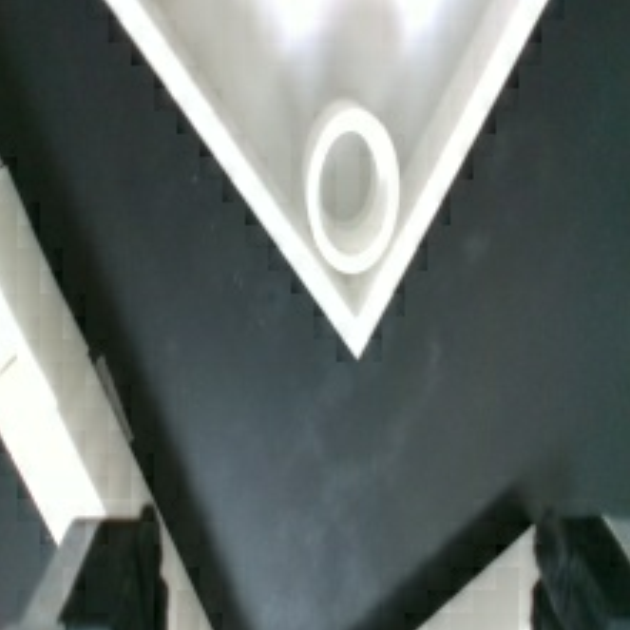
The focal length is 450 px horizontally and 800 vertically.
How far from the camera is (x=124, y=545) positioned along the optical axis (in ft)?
0.246

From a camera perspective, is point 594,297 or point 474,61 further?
point 594,297

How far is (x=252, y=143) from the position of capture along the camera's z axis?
175 millimetres

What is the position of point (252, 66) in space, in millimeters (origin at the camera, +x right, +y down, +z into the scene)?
(-24, -53, 171)

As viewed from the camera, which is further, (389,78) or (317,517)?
(317,517)

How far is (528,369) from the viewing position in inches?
8.17

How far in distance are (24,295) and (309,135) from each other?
10.8 centimetres

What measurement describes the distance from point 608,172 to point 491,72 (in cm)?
8.0

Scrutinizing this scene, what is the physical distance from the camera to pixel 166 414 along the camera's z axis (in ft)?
0.636

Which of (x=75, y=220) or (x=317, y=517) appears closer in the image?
(x=75, y=220)

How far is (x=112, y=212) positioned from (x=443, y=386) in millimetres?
146

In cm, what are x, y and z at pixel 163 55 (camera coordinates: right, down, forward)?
(-4.7, -4.6, 14.2)

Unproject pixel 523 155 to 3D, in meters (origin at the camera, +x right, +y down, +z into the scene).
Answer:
(0.087, -0.038, 0.189)

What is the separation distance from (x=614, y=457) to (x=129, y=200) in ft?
0.765

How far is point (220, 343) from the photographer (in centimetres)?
19.1

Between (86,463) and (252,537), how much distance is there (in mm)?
73

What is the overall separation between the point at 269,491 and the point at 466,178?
0.115 meters

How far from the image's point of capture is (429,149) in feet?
0.552

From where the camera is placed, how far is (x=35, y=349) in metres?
0.159

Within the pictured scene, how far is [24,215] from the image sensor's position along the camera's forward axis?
6.84 inches

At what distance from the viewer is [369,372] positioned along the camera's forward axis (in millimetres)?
200
